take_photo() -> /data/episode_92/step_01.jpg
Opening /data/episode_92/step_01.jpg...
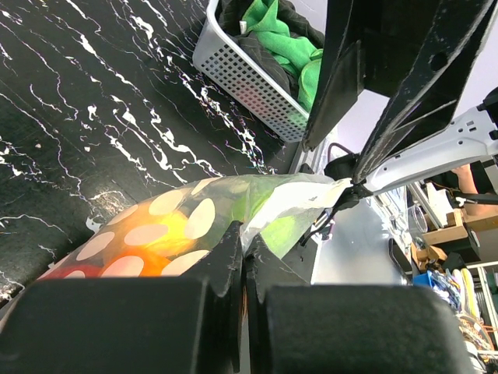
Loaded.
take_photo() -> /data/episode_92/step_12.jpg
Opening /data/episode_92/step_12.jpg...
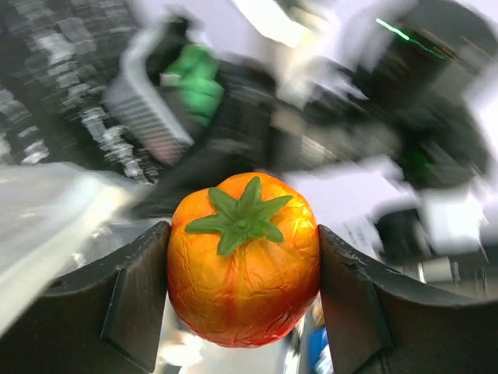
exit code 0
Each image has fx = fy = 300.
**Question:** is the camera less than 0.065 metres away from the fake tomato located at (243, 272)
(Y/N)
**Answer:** N

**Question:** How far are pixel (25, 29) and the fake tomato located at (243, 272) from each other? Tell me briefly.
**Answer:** They're about 0.494 metres apart.

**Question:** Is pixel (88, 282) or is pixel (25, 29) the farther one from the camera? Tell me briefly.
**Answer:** Pixel (25, 29) is further away.

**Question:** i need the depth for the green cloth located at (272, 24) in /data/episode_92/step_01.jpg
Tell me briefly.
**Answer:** I'd estimate 0.510 metres.

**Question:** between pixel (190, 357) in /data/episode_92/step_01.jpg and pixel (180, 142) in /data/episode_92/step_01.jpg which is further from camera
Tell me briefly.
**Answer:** Pixel (180, 142) in /data/episode_92/step_01.jpg is farther.

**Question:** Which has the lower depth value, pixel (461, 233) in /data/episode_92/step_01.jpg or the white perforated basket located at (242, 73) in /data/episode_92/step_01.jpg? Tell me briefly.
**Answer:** Going with the white perforated basket located at (242, 73) in /data/episode_92/step_01.jpg.

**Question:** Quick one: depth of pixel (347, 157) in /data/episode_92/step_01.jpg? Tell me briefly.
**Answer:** I'd say 0.554 metres.

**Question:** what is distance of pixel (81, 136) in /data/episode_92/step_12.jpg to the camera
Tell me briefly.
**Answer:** The depth is 0.446 metres.

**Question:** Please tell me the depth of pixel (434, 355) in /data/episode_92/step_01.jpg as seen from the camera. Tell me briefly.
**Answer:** I'd say 0.029 metres.

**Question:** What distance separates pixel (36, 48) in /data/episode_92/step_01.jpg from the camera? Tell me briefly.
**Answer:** Maybe 0.352 metres.

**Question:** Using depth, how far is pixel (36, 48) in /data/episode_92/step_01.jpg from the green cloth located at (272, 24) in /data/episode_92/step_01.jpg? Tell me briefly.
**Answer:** Approximately 0.348 metres.

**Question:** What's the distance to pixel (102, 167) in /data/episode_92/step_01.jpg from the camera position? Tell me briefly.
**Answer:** Estimated at 0.359 metres.

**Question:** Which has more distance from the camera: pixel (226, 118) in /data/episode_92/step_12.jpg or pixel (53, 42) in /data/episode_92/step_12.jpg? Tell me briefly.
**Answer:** Pixel (53, 42) in /data/episode_92/step_12.jpg lies farther out.

